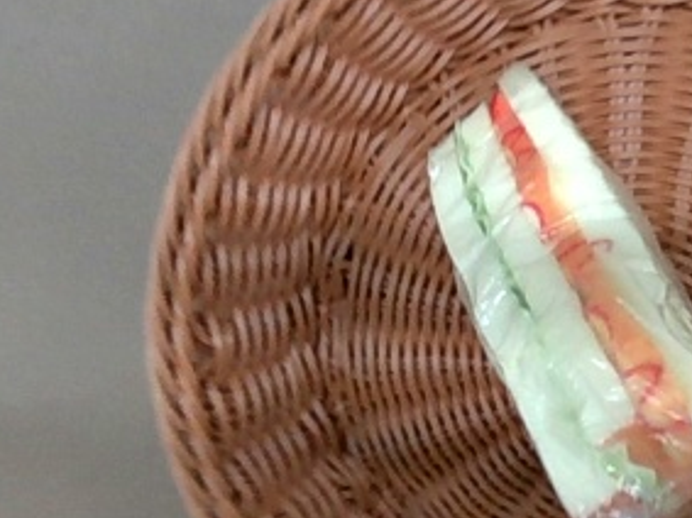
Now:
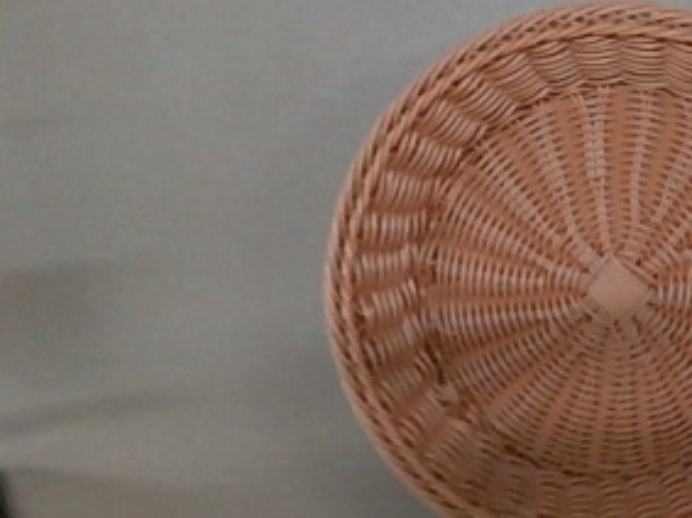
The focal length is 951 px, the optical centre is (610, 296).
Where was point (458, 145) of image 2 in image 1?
[401, 78]
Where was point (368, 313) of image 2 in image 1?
[221, 342]
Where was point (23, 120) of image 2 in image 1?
out of view
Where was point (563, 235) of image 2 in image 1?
hidden
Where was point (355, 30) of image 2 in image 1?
out of view
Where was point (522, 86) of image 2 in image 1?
out of view
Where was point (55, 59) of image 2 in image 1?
out of view
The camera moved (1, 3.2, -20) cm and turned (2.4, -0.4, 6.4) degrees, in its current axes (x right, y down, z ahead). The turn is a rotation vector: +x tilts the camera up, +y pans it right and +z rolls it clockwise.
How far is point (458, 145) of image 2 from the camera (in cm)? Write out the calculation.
In image 1: (401, 78)
Lens distortion: small
Corrected for the turn = (401, 78) rotated by (-2.4, 0.4, -6.4) degrees = (389, 144)
Disparity in x = 389 − 458 = -69 px
Pixels from centre = 389 − 610 = -221 px
Depth = (focal length × move right − pixels from centre × move ahead) / disparity = (951 × 1 − (-221) × (-20)) / (-69) = (951 − 4420) / (-69) = -3469 / (-69) = 50.3 cm
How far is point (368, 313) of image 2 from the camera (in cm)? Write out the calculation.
In image 1: (221, 342)
Lens distortion: small
Corrected for the turn = (221, 342) rotated by (-2.4, 0.4, -6.4) degrees = (237, 425)
Disparity in x = 237 − 368 = -131 px
Pixels from centre = 237 − 610 = -373 px
Depth = (focal length × move right − pixels from centre × move ahead) / disparity = (951 × 1 − (-373) × (-20)) / (-131) = (951 − 7460) / (-131) = -6509 / (-131) = 49.7 cm
